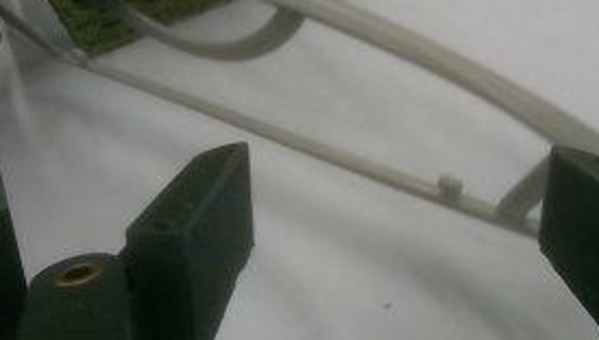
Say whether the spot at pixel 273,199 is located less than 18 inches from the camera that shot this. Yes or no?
yes
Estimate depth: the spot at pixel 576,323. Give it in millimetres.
around 200 millimetres
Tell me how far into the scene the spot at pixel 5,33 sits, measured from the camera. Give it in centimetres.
around 39.0 centimetres
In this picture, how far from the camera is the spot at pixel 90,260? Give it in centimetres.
around 7.4 centimetres
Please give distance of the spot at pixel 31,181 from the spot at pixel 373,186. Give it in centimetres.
around 20.0 centimetres
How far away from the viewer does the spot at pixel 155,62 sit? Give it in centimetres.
around 34.6 centimetres
